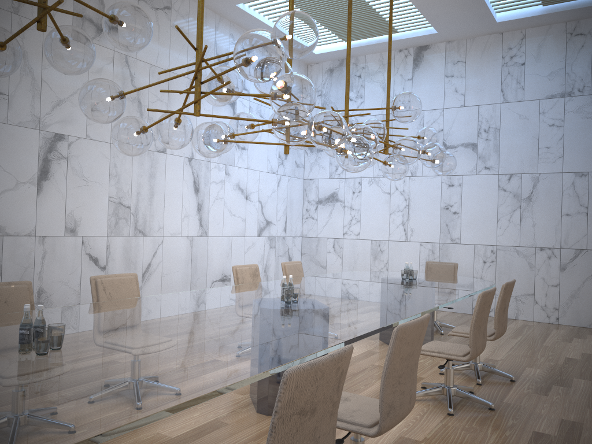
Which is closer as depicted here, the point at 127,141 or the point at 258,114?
the point at 127,141

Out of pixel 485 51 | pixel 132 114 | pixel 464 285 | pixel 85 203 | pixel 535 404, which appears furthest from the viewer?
pixel 485 51

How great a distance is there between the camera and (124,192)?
23.3ft

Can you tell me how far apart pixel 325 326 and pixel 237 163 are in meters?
6.32

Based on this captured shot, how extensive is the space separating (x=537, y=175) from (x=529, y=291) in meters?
1.96

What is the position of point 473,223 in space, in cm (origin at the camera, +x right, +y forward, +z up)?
(318, 920, -3)

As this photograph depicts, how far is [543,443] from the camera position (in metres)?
3.59

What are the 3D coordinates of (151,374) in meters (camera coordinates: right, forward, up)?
(-0.59, 2.09, -0.62)

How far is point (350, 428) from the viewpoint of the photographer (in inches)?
104

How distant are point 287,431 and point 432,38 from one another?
9.04m

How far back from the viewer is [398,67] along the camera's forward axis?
10.0 metres

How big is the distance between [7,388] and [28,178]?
4697mm

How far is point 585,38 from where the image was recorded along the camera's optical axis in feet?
27.3

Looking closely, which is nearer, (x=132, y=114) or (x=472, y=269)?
(x=132, y=114)

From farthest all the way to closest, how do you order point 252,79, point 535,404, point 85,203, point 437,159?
1. point 85,203
2. point 437,159
3. point 535,404
4. point 252,79

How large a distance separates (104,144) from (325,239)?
17.3ft

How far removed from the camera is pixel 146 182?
743cm

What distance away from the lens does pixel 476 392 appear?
469cm

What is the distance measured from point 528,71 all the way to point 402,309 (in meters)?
6.55

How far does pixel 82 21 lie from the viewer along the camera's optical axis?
649 centimetres

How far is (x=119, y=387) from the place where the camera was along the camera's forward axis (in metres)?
1.92

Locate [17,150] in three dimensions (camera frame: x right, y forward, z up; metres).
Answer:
(-3.17, 5.82, 0.82)

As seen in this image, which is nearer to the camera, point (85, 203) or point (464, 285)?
point (464, 285)
